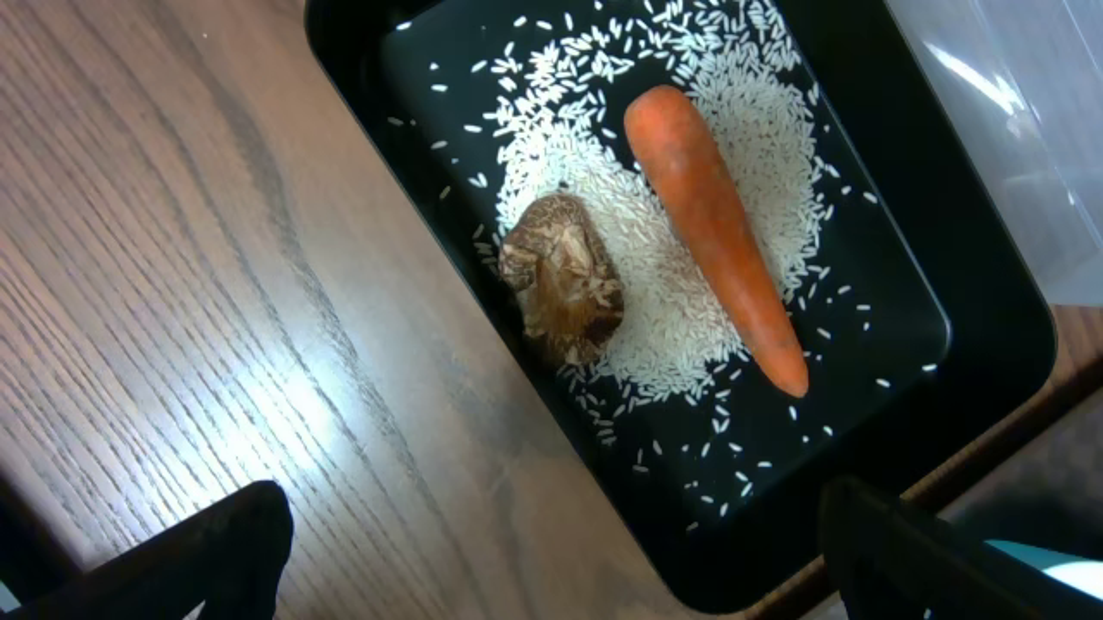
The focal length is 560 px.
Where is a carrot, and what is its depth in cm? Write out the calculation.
Position in the image: (673, 140)
Endpoints: (644, 93), (807, 387)
Apparent size = √((807 - 644)² + (387 - 93)²) = 336 px
Physical size ≈ 13.5 cm
Distance from the camera = focal length × physical size / apparent size = 560 × 13.5 / 336 = 22.5 cm
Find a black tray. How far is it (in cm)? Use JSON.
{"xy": [959, 317], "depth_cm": 25.3}
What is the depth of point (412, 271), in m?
0.227
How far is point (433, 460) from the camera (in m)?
0.232
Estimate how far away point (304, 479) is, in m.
0.226
